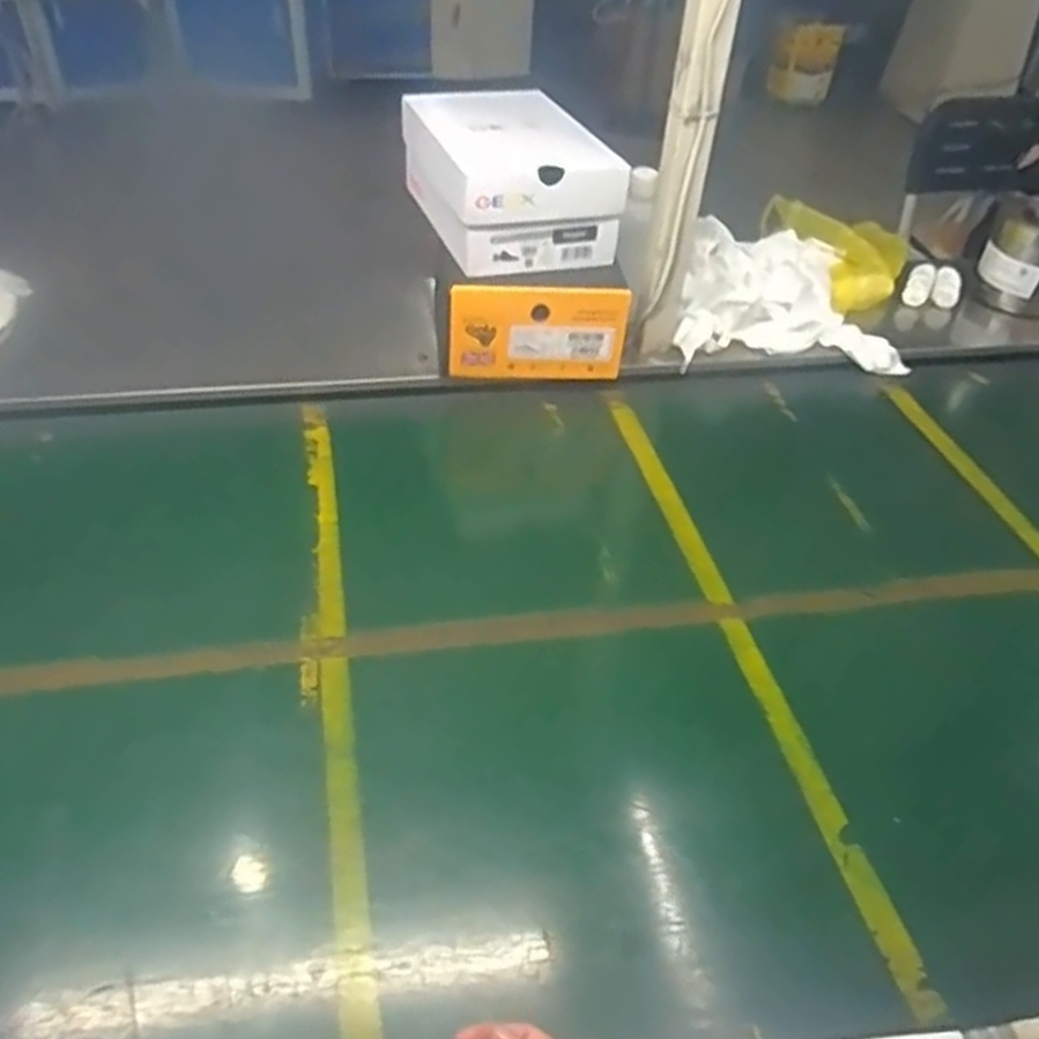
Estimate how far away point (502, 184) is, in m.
0.95
